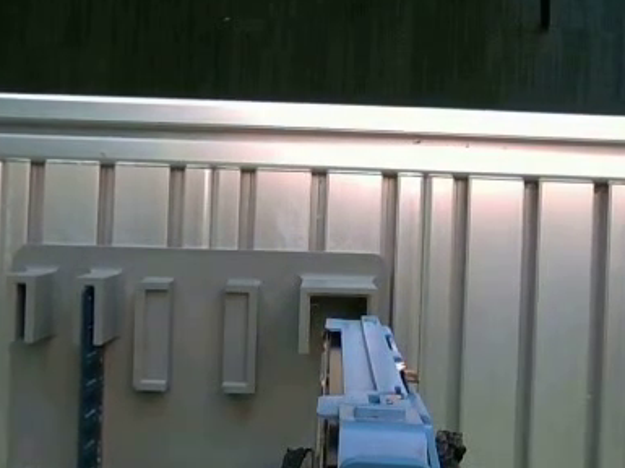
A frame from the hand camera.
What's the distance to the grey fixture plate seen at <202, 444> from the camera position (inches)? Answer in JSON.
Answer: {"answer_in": 14.0}
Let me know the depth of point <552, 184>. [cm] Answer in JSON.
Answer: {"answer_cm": 35.7}
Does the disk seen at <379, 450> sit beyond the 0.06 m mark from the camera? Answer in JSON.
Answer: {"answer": true}
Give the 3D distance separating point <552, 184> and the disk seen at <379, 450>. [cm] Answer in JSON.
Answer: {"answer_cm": 27.3}
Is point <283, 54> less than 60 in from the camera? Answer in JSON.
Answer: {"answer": true}
